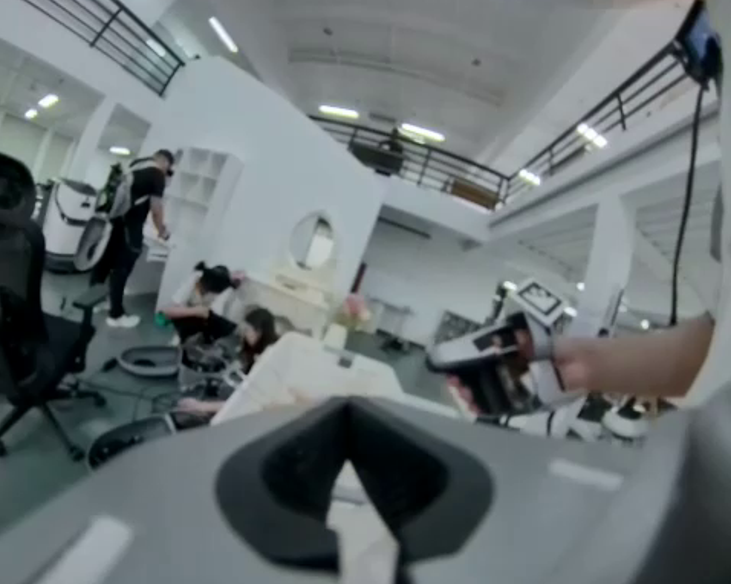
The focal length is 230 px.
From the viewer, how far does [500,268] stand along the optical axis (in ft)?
15.372

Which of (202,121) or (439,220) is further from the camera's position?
(439,220)

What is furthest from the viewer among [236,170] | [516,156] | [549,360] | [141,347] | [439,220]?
[516,156]

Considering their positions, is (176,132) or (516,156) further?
(516,156)

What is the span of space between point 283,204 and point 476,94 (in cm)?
482.4

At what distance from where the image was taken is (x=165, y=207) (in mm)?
2062

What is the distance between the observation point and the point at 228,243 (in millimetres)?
2238

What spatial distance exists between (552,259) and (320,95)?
22.862 ft

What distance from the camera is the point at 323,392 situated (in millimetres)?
512

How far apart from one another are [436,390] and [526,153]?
502.9 centimetres

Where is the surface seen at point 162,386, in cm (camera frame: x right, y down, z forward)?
(-133.6, 64.8, 115.2)

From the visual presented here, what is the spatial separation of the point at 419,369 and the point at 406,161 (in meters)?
3.768

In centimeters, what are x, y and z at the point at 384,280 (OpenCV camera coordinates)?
(39.7, -23.5, 474.2)

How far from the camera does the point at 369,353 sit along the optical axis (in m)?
3.521

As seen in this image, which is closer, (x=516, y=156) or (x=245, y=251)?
(x=245, y=251)

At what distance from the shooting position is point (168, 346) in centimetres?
141.0

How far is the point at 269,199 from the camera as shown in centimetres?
220.0

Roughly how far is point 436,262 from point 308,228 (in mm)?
3186

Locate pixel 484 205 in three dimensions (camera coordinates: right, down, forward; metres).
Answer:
(1.963, -1.400, 3.460)

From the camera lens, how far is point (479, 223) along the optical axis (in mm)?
3414

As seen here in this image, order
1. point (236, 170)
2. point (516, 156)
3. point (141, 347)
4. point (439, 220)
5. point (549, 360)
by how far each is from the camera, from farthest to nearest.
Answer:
point (516, 156) > point (439, 220) > point (236, 170) > point (141, 347) > point (549, 360)

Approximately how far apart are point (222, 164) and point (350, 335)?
321.5 centimetres

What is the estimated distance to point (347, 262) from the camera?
88.37 inches
